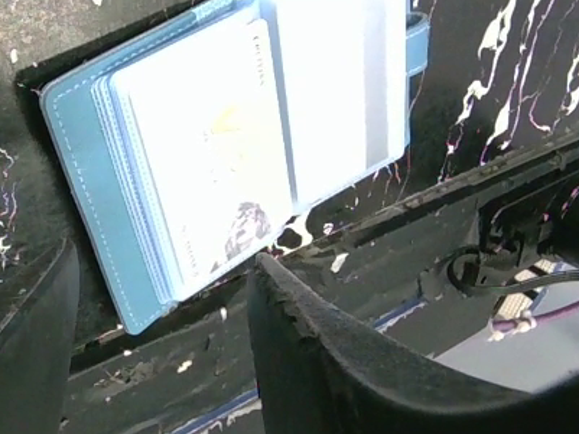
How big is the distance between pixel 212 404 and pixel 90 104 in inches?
7.21

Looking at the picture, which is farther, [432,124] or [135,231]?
[432,124]

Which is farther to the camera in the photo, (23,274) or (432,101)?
(432,101)

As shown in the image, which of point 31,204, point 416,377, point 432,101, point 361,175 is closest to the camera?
point 416,377

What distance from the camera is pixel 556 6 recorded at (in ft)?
1.177

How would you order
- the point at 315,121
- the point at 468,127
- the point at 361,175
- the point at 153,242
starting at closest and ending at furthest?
1. the point at 153,242
2. the point at 315,121
3. the point at 361,175
4. the point at 468,127

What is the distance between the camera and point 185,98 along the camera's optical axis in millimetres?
191

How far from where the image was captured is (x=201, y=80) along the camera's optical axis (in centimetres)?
19.2

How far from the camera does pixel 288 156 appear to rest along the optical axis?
0.238m

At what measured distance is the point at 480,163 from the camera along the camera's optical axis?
379 mm

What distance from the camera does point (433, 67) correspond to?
0.304m

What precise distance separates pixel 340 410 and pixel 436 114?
0.878 ft

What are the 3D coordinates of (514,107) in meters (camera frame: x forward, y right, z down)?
(0.377, 0.124, -0.062)

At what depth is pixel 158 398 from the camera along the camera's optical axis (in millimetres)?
276

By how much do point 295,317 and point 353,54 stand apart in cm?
15.6

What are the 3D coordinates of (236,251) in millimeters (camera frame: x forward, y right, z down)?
(239, -21, 13)

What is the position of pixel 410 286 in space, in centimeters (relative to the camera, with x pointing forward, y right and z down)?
(39.0, 6.9, 4.0)

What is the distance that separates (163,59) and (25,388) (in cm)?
11.4

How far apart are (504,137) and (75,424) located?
0.926 ft

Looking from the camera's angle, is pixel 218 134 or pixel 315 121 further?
pixel 315 121

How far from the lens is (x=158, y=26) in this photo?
18.2 centimetres

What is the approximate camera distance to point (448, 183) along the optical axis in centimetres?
36.3

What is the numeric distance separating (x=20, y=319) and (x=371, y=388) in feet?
0.180
